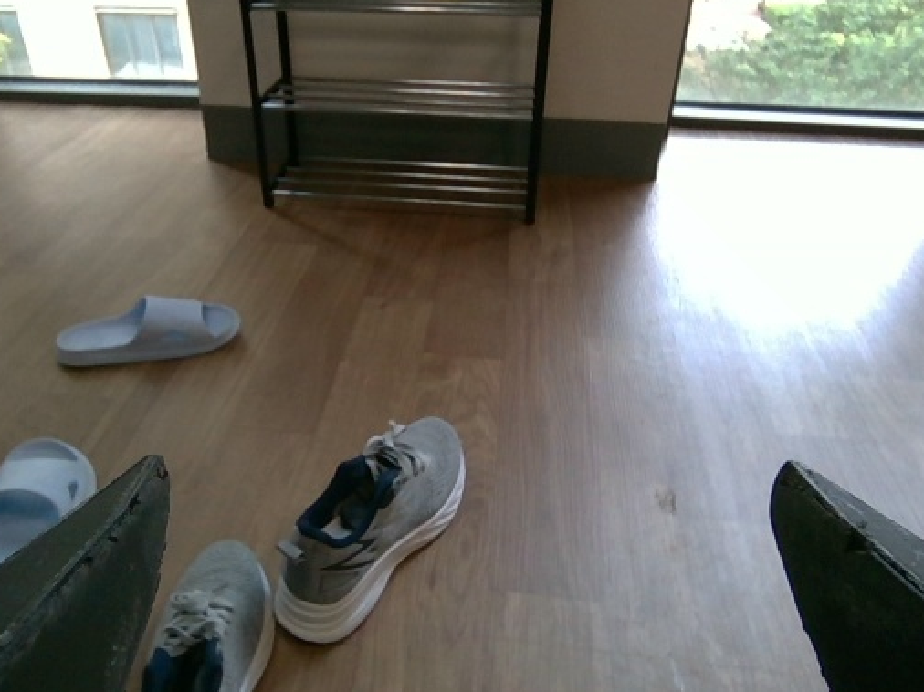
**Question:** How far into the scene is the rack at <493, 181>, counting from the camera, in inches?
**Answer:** 57.4 in

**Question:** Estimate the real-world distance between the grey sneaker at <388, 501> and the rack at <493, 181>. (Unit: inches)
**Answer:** 37.5 in

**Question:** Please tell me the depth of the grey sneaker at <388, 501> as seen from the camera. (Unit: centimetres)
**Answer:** 62.9 cm

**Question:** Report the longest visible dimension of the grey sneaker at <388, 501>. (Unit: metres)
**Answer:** 0.250 m

